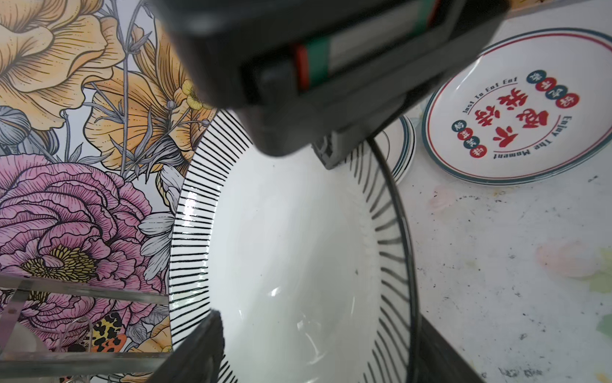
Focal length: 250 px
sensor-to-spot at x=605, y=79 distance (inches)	9.5
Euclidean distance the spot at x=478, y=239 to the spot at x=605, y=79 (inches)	7.7
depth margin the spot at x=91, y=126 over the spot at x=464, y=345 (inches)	6.3
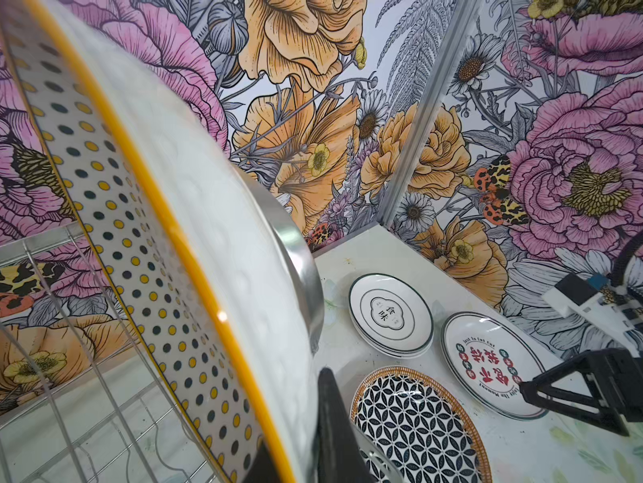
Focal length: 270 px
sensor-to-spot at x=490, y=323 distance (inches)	24.6
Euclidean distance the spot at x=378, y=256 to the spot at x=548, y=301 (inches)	16.5
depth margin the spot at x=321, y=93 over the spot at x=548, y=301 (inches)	4.0
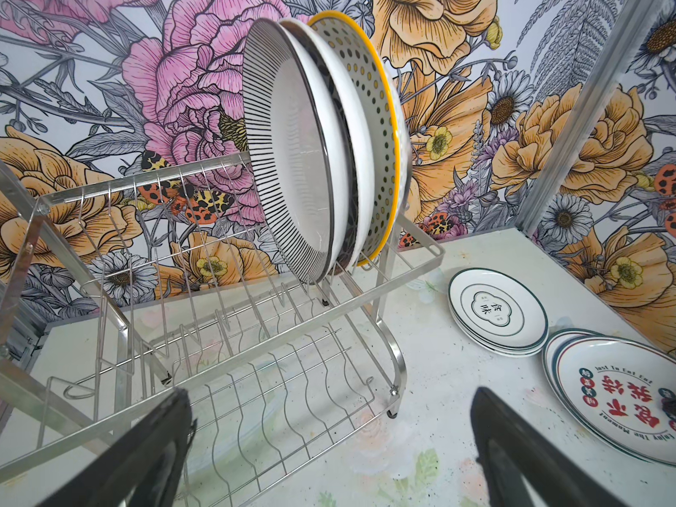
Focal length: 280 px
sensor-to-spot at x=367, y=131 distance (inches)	7.0
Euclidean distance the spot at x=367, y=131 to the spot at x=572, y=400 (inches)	21.9
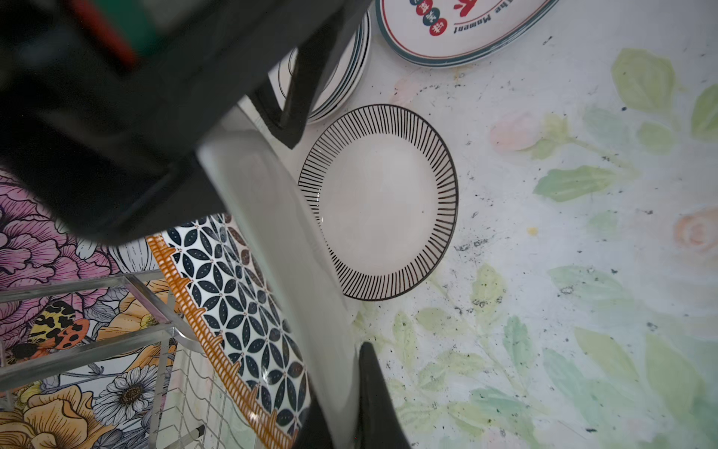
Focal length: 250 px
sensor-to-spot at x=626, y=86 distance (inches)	7.9
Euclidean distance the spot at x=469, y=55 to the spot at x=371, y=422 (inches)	11.0
